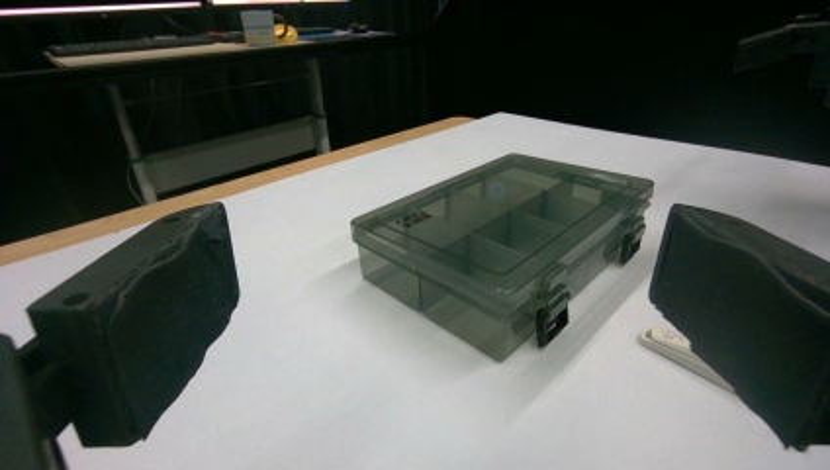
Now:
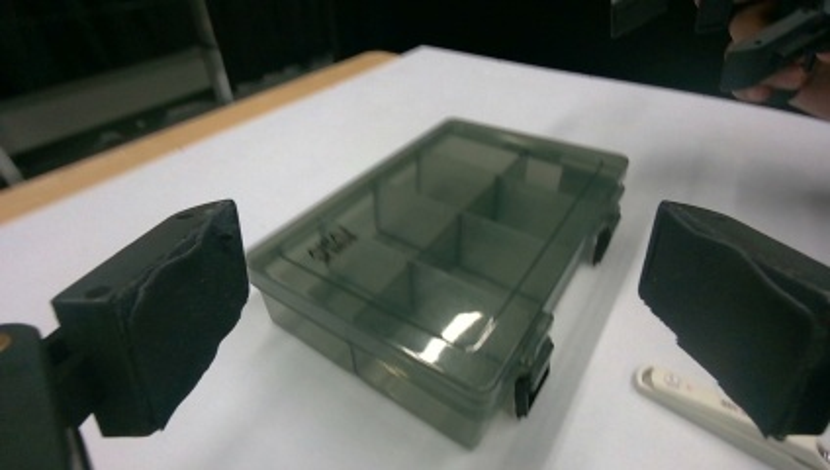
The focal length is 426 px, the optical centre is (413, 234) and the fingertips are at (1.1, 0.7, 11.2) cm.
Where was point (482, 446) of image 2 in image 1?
[509, 361]
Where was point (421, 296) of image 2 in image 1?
[474, 251]
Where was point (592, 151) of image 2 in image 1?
[623, 176]
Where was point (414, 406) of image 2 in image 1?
[462, 333]
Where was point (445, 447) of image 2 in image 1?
[480, 359]
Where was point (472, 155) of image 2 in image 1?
[526, 178]
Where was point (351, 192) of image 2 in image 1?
[430, 193]
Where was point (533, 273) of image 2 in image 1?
[553, 242]
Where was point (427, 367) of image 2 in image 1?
[471, 280]
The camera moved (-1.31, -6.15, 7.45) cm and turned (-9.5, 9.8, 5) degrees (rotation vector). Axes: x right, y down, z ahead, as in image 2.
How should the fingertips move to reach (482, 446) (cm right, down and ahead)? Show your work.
Same point in image 1: (509, 361)
Lens distortion: small
Without the rotation = (509, 361) rotated by (9.5, -9.8, -5) degrees = (440, 280)
Disparity in y = 280 - 446 = -166 px
Pixels from centre = 280 - 234 = 46 px
Depth = (focal length * move down - pixels from centre * move ahead) / disparity = (426 * (-6.15) - 46 * 7.45) / (-166) = (-2619.9 - 342.7) / (-166) = -2962.6 / (-166) = 17.8 cm
Right of the camera = (x - centre x) * depth / focal length = (482 - 413) * 17.8 / 426 = 2.9 cm
Down from the camera = (y - centre y) * depth / focal length = (446 - 234) * 17.8 / 426 = 8.9 cm
From the fingertips = (right, down, depth) - fingertips = (2.9, 8.9, 17.8) - (1.1, 0.7, 11.2) = (1.8, 8.2, 6.6) cm
Between the fingers? no
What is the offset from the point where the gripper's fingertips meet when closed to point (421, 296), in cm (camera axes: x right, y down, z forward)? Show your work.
Same point in image 1: (474, 251)
Lens distortion: small
Without the rotation = (474, 251) rotated by (9.5, -9.8, -5) degrees = (399, 178)
Disparity in y = 178 - 296 = -118 px
Pixels from centre = 178 - 234 = -56 px
Depth = (focal length * move down - pixels from centre * move ahead) / disparity = (426 * (-6.15) - (-56) * 7.45) / (-118) = (-2619.9 - (-417.2)) / (-118) = -2202.7 / (-118) = 18.7 cm
Right of the camera = (x - centre x) * depth / focal length = (421 - 413) * 18.7 / 426 = 0.4 cm
Down from the camera = (y - centre y) * depth / focal length = (296 - 234) * 18.7 / 426 = 2.7 cm
From the fingertips = (right, down, depth) - fingertips = (0.4, 2.7, 18.7) - (1.1, 0.7, 11.2) = (-0.7, 2.0, 7.5) cm
Between the fingers? no
